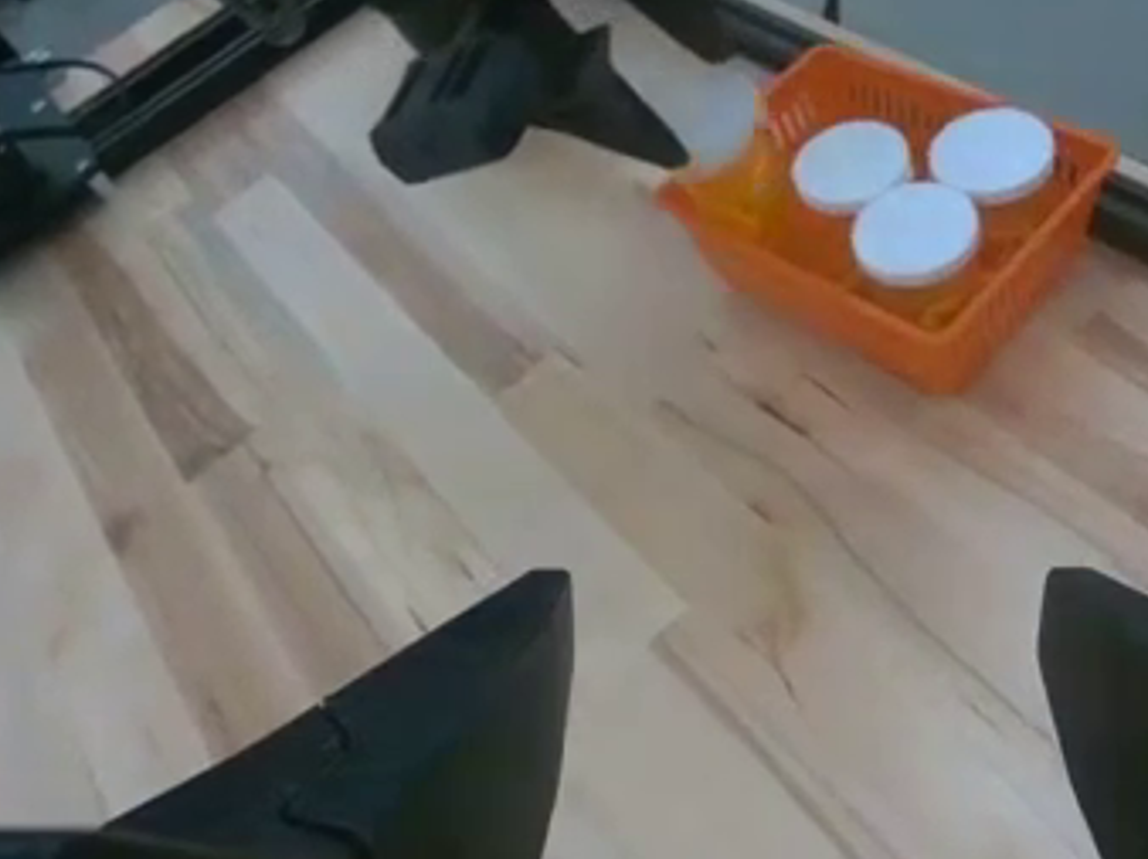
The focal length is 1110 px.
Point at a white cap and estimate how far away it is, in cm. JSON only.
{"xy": [915, 232], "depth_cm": 39.4}
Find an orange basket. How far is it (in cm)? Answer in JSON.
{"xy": [840, 86], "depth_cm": 48.9}
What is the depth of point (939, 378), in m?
0.415
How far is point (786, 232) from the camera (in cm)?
47.9
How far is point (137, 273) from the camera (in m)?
0.633
